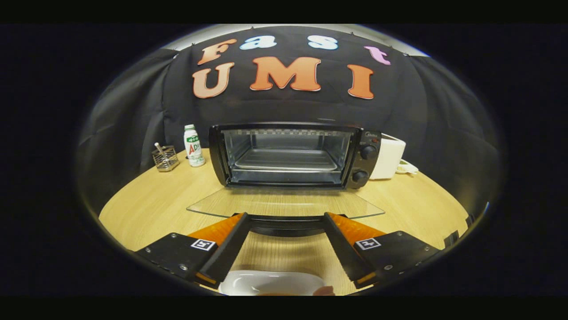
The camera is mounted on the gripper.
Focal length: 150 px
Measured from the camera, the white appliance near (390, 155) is 13.3 inches away.
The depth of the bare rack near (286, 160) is 14.8 inches.
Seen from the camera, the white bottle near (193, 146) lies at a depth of 17.1 inches.
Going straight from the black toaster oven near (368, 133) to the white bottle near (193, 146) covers 20.9 inches.
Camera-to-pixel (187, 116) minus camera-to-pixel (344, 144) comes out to 16.4 inches.
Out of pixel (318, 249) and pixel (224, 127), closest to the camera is pixel (318, 249).
